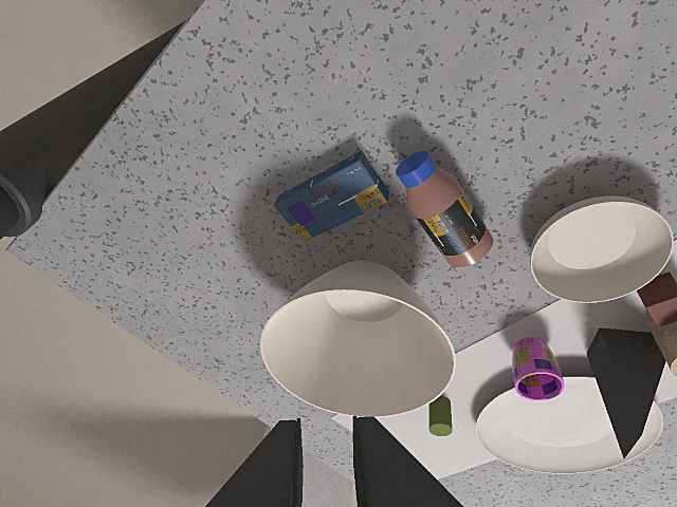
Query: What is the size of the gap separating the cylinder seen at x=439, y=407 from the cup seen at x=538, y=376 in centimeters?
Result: ~11 cm.
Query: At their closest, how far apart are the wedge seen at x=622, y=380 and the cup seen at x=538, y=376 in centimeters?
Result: ~4 cm.
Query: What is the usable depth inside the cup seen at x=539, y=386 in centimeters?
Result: ~5 cm.
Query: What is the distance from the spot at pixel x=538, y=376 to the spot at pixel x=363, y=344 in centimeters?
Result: ~19 cm.
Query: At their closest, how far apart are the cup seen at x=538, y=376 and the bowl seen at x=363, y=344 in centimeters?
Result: ~9 cm.
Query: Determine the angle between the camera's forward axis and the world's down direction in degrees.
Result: ~39 degrees.
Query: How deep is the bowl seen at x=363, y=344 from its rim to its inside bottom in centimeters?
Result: ~9 cm.
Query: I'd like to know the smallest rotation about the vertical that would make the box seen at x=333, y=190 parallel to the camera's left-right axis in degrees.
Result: ~34 degrees.
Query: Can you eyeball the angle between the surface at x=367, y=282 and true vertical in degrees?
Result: ~21 degrees.
